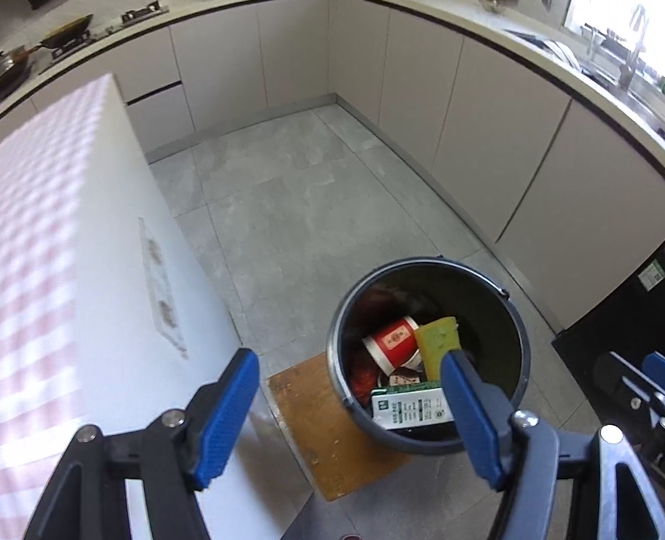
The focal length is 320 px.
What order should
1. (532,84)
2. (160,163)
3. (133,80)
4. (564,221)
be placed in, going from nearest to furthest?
(532,84), (564,221), (133,80), (160,163)

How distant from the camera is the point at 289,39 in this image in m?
1.37

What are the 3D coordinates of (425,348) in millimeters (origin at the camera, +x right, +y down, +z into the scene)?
(134, 114, 442)

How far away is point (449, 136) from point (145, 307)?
120.5cm

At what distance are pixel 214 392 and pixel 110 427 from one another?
10.6 centimetres

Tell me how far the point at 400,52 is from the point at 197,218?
114.9 cm

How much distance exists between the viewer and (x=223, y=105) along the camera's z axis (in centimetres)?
153.7

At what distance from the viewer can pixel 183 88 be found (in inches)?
52.24

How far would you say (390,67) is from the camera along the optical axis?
121.3 cm

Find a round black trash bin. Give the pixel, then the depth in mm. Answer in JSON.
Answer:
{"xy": [516, 334], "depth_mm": 342}

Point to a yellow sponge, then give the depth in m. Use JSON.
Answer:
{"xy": [437, 340], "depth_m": 0.436}

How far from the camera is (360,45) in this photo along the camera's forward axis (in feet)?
4.28

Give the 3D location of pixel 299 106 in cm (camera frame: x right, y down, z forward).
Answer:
(-20.7, -100.4, 177.7)

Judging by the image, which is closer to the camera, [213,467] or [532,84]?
[213,467]

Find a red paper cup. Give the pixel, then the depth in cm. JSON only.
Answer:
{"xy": [392, 343], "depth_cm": 45.4}

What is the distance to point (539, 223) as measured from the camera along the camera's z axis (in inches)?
35.49

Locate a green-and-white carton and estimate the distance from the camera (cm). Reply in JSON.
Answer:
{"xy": [408, 407], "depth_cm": 38.7}

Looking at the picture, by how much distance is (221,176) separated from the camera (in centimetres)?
148.5

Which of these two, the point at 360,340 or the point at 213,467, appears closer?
the point at 213,467

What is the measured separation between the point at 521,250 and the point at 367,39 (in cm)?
117.6

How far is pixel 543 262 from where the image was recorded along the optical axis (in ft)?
3.13

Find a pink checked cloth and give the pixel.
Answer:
(30, 250)

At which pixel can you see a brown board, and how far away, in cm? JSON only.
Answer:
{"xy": [314, 423], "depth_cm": 51.8}
